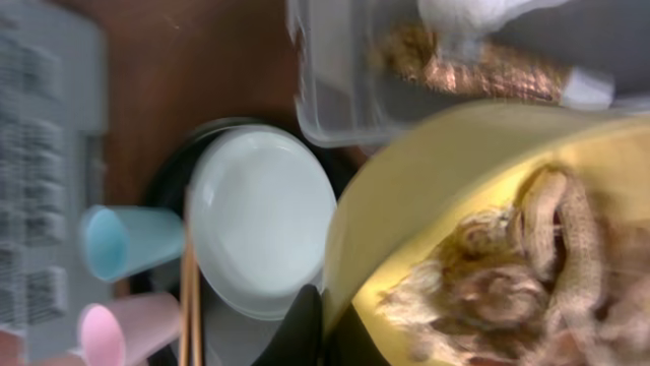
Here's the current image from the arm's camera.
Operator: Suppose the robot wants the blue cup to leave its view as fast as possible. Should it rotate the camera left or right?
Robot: right
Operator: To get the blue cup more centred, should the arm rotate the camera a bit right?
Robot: no
